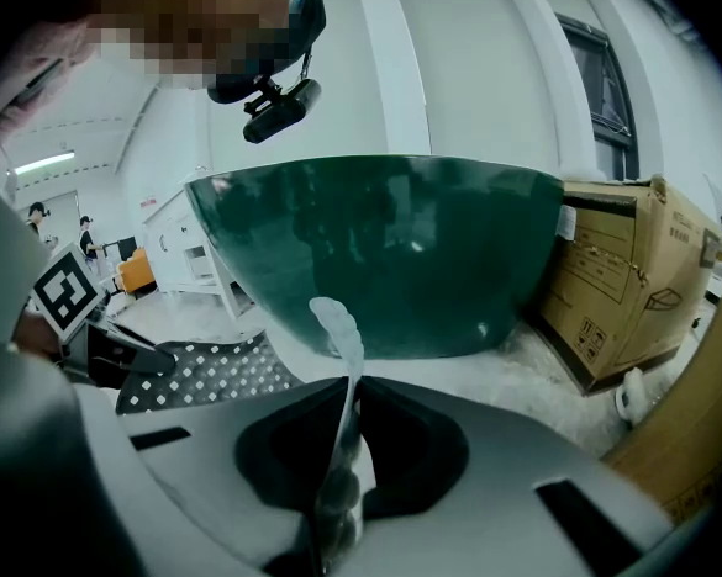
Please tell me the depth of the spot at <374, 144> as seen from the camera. 95.2 cm
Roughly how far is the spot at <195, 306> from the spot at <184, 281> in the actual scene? 19.2 cm
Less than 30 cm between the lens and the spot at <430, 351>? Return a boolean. false
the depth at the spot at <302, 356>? 57.5 cm
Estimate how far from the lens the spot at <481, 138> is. 76.2 cm
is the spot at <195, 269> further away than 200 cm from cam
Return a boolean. false
